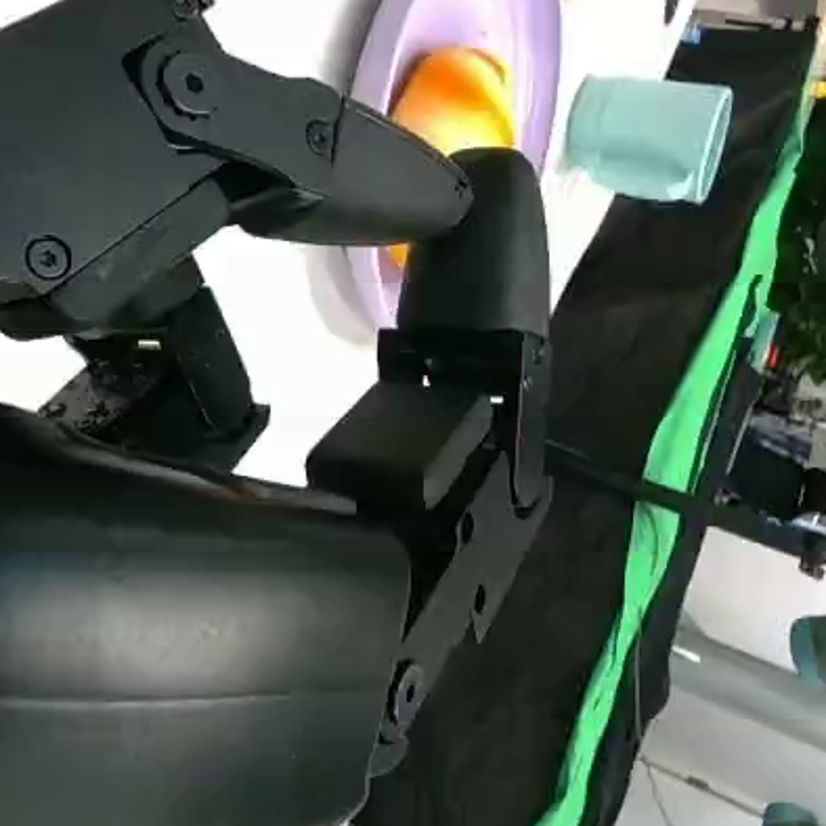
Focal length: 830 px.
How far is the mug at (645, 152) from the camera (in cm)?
56.7
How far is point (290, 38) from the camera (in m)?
0.268
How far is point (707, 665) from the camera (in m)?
1.645
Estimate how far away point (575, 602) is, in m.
0.876
